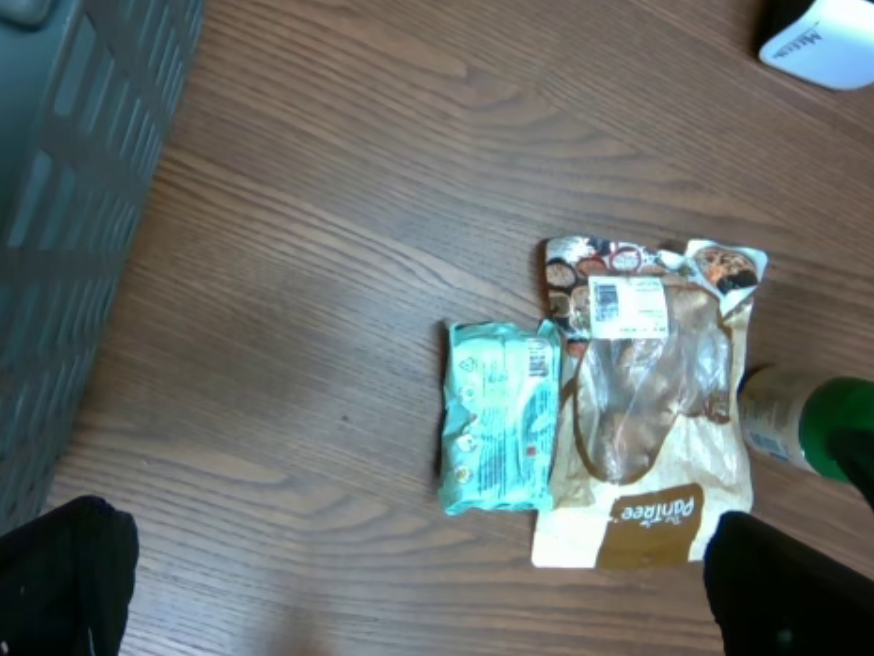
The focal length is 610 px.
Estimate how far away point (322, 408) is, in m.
0.385
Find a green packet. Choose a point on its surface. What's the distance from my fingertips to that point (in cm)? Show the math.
Where the fingertips would meet: pixel (411, 535), depth ≈ 9.5 cm
Green packet: pixel (504, 358), depth ≈ 38.1 cm
Forward = object depth − fingertip depth = 38.1 − 9.5 = 28.6 cm
Right of the fingertips ≈ 5.5 cm
Down from the fingertips ≈ -1.0 cm
Distance = √(forward² + right² + down²) = √(28.6² + 5.5² + (-1.0)²) = 29.1 cm
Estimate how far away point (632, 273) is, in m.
0.389
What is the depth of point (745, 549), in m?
0.087
